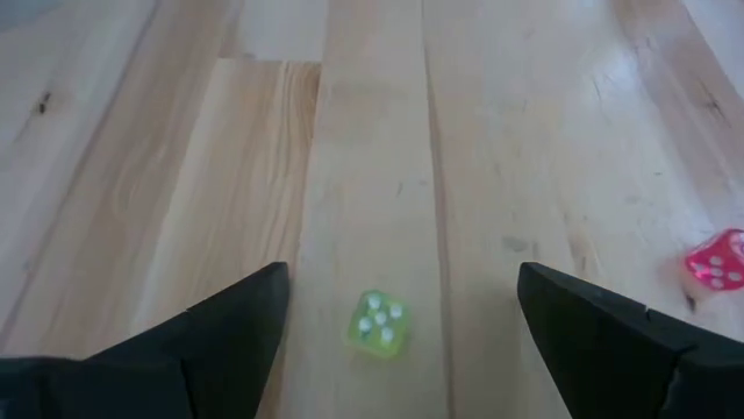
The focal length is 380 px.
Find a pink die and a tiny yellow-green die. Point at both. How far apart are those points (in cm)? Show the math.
Pink die: at (716, 257), depth ≈ 11.1 cm
Tiny yellow-green die: at (378, 324), depth ≈ 10.0 cm
Difference in the image plane ≈ 10.2 cm
Depth difference = 11.1 - 10.0 = 1.1 cm
Total distance = √(difference in the image plane² + depth difference²) = √(10.2² + 1.1²) = 10.3 cm
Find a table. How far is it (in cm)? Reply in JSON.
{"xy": [233, 175], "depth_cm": 12.9}
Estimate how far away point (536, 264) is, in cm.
10.4
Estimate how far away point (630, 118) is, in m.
0.150
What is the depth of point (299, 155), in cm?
13.4
